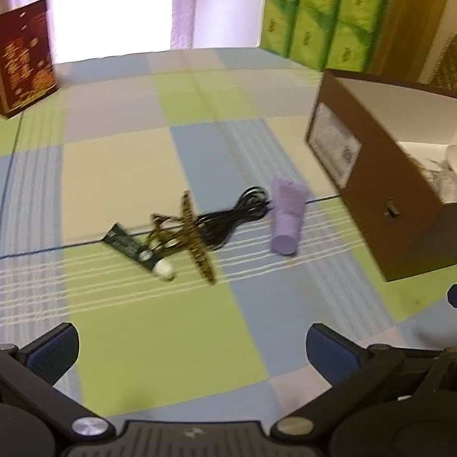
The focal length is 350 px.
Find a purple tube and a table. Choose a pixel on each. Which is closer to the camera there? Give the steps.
Purple tube: pixel (287, 217), depth ~ 34.5 cm
Table: pixel (153, 342), depth ~ 28.1 cm
Compare the depths: 28.1 < 34.5
Closer: table
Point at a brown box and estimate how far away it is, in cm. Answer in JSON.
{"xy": [411, 206], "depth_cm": 27.9}
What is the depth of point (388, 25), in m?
0.705
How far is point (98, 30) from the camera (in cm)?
125.2
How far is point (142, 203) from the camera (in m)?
0.375
